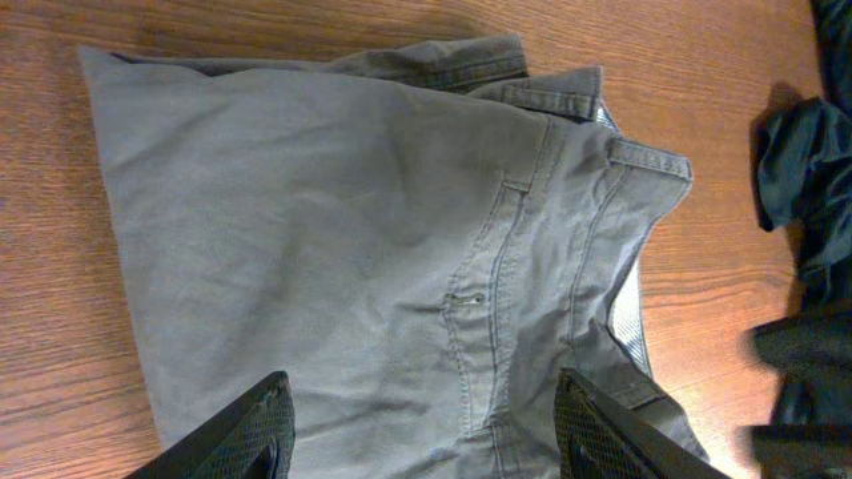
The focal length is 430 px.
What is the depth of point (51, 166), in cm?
17.8
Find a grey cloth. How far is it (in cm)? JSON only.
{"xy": [386, 206], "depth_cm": 20.7}
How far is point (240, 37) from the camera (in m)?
0.210
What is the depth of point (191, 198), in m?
0.175
